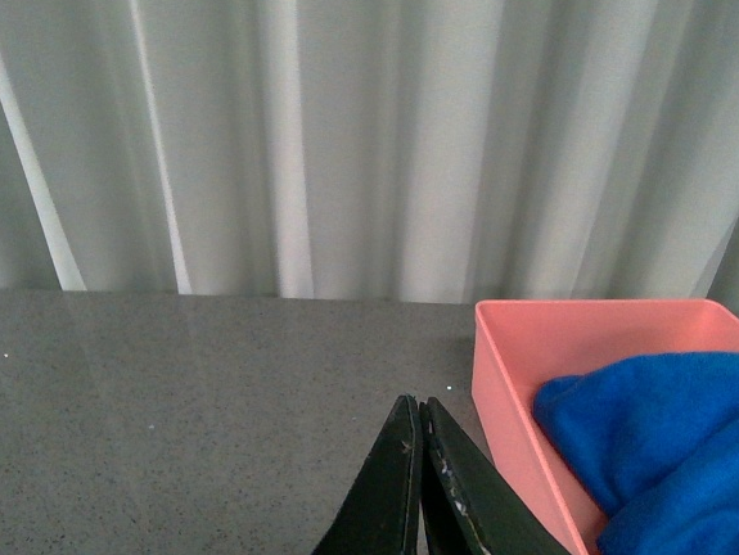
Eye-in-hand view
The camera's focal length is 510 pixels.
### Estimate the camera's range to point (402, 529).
64 millimetres.

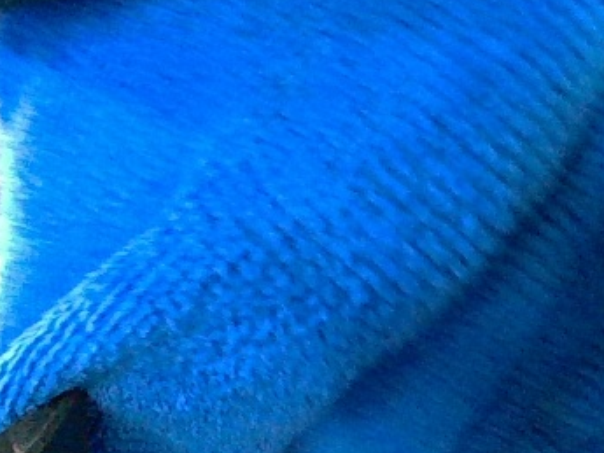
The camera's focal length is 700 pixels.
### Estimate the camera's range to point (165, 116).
89 millimetres.

